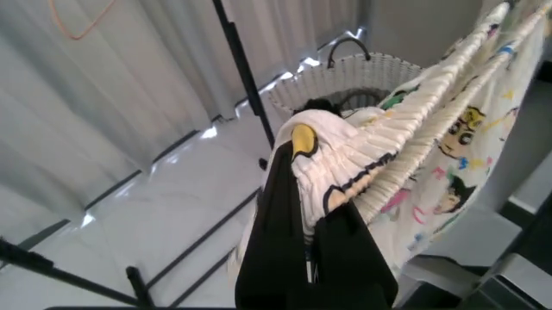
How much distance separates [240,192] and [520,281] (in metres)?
1.009

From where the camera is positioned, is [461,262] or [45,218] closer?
[461,262]

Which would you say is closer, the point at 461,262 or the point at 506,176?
the point at 461,262

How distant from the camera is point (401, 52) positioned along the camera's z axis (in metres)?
1.520

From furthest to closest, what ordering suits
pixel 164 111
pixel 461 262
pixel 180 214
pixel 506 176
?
pixel 164 111, pixel 180 214, pixel 506 176, pixel 461 262

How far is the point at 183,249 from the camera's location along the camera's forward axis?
1.160 m

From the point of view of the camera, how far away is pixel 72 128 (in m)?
1.231

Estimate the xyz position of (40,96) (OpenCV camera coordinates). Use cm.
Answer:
(-92.9, -24.3, 109.7)

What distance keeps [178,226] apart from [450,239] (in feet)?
3.517

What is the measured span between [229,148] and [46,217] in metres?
0.928

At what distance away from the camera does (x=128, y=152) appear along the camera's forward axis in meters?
1.375

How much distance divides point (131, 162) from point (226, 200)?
0.545 meters

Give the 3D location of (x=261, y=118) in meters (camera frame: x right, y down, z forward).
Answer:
(-0.040, -0.126, 0.918)

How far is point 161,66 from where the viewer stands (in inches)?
52.39

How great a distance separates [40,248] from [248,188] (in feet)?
3.470

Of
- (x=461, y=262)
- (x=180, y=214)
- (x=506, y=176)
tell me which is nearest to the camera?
(x=461, y=262)

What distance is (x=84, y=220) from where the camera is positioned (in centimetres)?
137.4

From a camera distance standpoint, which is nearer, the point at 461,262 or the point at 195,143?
the point at 461,262

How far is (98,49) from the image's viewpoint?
1.145 m

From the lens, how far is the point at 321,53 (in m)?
1.822

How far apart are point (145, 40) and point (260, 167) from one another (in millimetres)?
768

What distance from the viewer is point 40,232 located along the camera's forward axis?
4.409 feet

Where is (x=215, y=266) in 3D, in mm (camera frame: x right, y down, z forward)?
(-227, 425, 1075)
